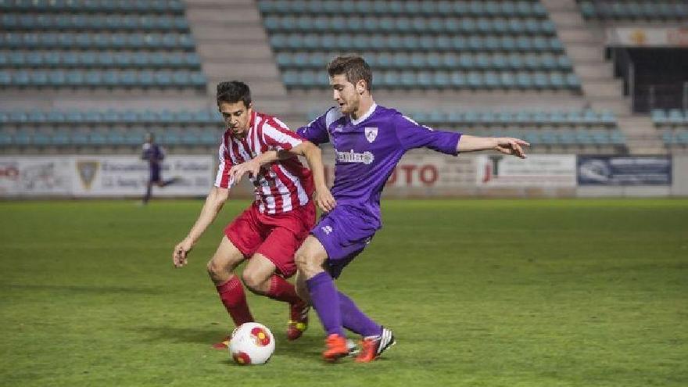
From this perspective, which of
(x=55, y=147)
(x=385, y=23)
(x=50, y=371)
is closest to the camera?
(x=50, y=371)

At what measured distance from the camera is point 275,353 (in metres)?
13.4

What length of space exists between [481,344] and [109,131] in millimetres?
55396

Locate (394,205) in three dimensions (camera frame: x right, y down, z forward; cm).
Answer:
(124, 29, 5609)

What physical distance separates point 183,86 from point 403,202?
15.1m

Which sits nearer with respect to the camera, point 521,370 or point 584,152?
point 521,370

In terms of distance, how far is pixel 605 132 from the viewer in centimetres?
7262

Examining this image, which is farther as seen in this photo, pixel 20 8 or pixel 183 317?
pixel 20 8

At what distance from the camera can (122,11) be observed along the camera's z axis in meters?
76.2

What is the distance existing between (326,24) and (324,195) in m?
65.5

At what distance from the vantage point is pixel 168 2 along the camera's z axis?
76.0 metres

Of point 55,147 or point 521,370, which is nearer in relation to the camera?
point 521,370

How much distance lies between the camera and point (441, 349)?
13.6 metres

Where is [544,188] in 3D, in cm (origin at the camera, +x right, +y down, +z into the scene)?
(572, -16, 6506)

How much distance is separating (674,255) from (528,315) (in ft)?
36.3

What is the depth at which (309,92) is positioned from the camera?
7362 centimetres

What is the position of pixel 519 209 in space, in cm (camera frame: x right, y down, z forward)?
(393, 37, 5109)

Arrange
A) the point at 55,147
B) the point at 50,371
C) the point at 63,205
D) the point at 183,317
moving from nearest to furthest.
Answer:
1. the point at 50,371
2. the point at 183,317
3. the point at 63,205
4. the point at 55,147

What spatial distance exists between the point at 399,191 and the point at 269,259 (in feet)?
165

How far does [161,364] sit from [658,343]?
3250mm

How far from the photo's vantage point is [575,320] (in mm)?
16172

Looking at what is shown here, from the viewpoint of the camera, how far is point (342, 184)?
42.7 ft

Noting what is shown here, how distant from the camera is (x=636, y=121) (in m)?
74.6
